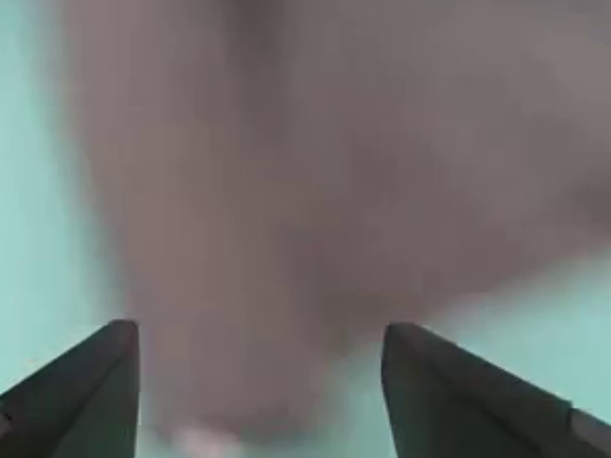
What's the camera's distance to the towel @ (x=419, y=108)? 23.4 centimeters
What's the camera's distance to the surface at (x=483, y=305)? 21.2 centimeters
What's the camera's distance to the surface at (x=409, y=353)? 9.8 centimeters
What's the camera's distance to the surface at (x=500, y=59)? 23.5 centimeters
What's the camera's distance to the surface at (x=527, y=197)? 22.1 centimeters
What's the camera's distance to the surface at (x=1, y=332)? 23.3 centimeters
